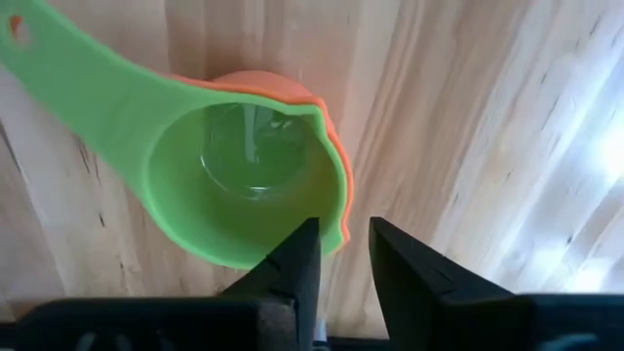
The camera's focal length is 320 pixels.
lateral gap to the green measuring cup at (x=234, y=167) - 6 centimetres to the left.
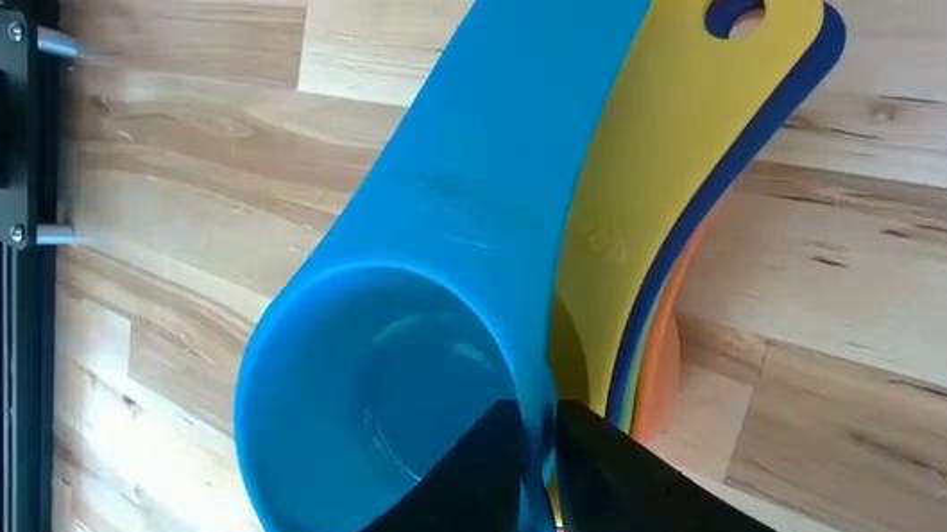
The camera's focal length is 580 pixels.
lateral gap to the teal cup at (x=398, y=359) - 3 centimetres to the left.
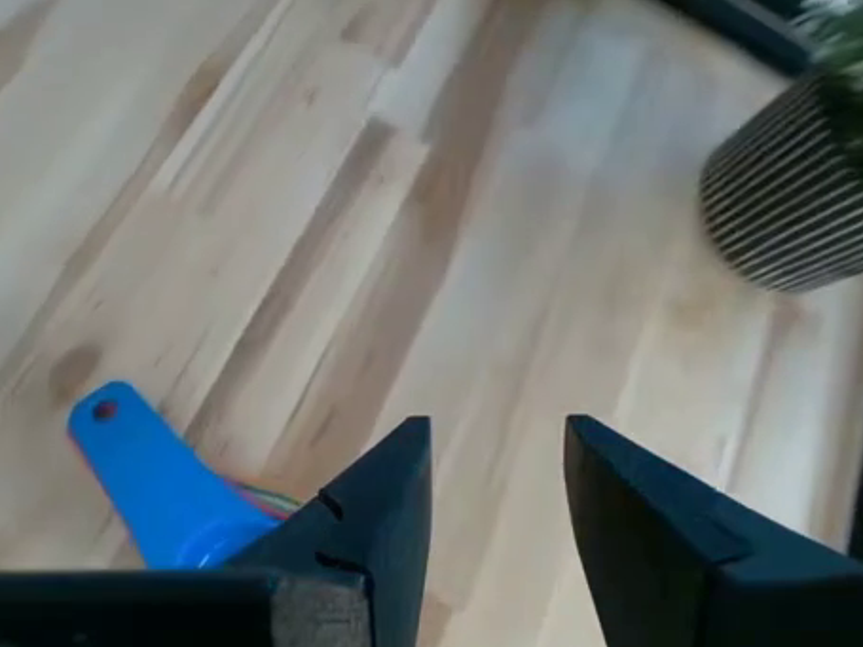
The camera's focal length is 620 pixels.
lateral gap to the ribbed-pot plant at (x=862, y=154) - 21 centimetres to the right.
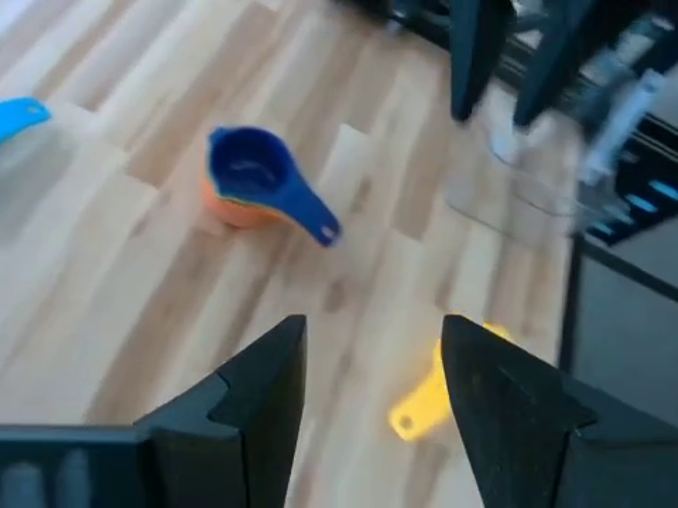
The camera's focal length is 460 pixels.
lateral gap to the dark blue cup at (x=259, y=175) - 9 centimetres to the left.
